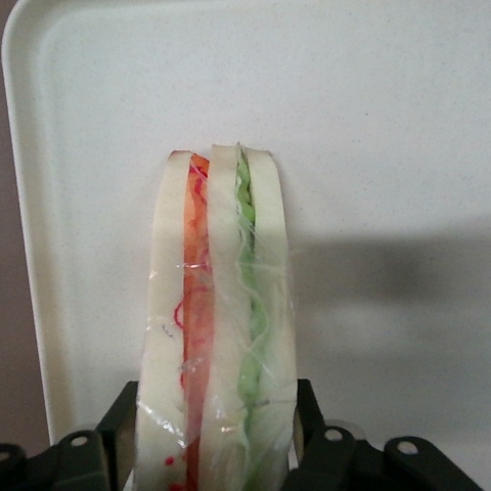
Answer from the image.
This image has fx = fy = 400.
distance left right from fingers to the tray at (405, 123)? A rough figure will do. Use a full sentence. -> Compared with the fingertips, the tray at (405, 123) sits off to the side by 0.08 meters right.
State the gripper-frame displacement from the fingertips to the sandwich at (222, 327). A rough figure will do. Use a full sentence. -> Relative to the jaws and in their own frame, the sandwich at (222, 327) is 0.01 meters right, 0.04 meters up and 0.04 meters back.
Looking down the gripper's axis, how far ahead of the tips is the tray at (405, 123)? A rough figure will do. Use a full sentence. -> The tray at (405, 123) lies ahead of the gripper tips, along the gripper axis, by 0.02 meters.
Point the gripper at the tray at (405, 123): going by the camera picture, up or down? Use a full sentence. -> To face the tray at (405, 123) head-on, the arm should shift in its camera frame up.
